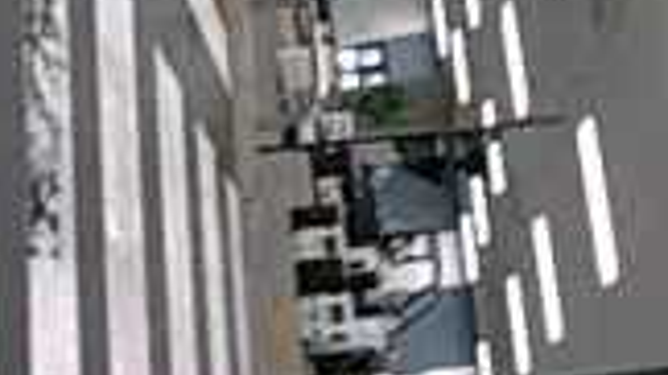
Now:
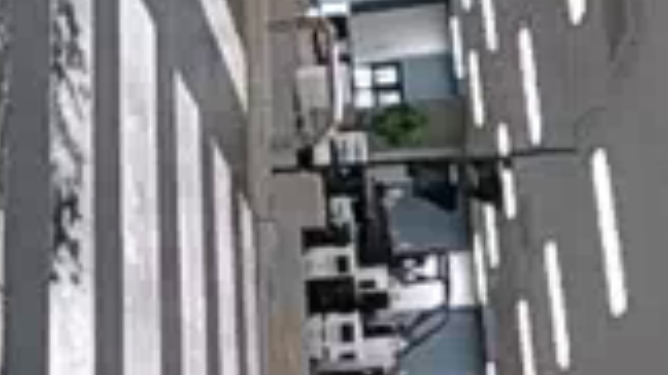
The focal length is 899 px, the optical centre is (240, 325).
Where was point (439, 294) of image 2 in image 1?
[429, 274]
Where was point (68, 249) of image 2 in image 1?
[47, 223]
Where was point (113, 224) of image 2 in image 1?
[94, 203]
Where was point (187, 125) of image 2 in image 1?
[170, 110]
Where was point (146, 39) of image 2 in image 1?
[124, 18]
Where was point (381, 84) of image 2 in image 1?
[365, 66]
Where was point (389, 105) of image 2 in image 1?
[374, 85]
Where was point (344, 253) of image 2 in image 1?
[332, 233]
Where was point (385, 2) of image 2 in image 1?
out of view
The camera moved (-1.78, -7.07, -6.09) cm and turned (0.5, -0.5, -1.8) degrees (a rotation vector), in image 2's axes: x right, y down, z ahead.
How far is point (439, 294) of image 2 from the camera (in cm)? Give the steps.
Same point in image 1: (429, 274)
Lens distortion: small
Corrected for the turn = (429, 274) rotated by (-0.5, 0.5, 1.8) degrees = (439, 288)
Parallax in y = 288 - 294 = -6 px, too small to triangulate
Estimated depth ≈ 951.8 cm
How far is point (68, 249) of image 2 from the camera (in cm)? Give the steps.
Same point in image 1: (47, 223)
Lens distortion: small
Corrected for the turn = (47, 223) rotated by (-0.5, 0.5, 1.8) degrees = (59, 225)
Parallax in y = 225 - 249 = -24 px
Pixels from centre = 225 - 325 = -100 px
Depth = (focal length × move down - pixels from centre × move ahead) / parallax = (899 × (-7.07) - (-100) × (-6.09)) / (-24) = (-6355.93 - 609) / (-24) = -6964.93 / (-24) = 290.2 cm
